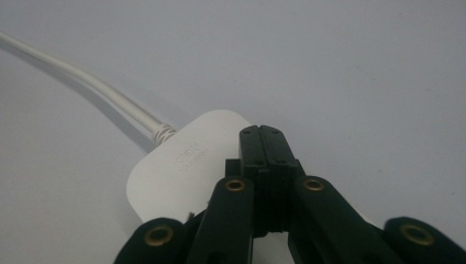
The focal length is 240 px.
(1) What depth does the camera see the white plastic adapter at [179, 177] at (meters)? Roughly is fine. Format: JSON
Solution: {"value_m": 0.11}
